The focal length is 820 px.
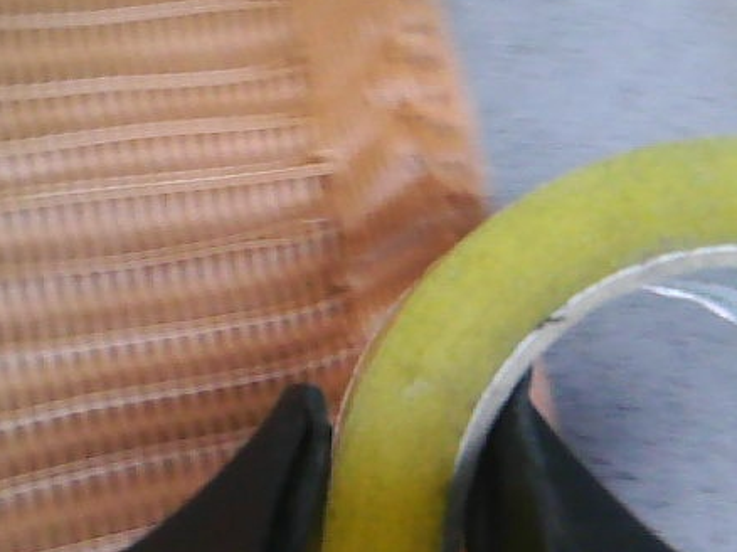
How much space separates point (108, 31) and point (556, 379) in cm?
19.8

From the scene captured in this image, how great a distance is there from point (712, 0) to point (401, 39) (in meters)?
0.160

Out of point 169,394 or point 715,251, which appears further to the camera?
point 169,394

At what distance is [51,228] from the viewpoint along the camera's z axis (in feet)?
0.900

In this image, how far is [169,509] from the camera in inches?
10.15

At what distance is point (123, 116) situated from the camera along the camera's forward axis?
28.6 centimetres

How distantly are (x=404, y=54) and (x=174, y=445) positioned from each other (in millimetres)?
140

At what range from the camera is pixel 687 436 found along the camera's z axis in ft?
0.938

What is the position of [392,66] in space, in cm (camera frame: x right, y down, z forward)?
(0.8, -6.4, 25.3)

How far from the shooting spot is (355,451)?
0.106 metres

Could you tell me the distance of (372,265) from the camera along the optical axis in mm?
268

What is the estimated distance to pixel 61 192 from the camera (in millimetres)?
277

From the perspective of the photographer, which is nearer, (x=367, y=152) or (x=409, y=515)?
(x=409, y=515)

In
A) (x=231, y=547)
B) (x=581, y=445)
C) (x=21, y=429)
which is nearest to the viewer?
(x=231, y=547)

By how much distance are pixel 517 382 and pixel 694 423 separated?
20.7cm

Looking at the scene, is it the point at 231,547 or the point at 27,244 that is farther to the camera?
the point at 27,244

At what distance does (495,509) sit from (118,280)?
0.647 ft

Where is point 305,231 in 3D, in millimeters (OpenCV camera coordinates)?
(-21, -15, 283)

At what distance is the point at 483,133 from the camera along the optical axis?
30.8 centimetres

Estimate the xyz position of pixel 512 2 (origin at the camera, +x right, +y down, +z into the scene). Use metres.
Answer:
(0.057, -0.108, 0.324)

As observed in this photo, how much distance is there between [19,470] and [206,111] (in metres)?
0.129

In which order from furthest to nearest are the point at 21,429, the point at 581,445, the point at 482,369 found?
the point at 581,445, the point at 21,429, the point at 482,369

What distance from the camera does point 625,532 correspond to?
0.268 feet
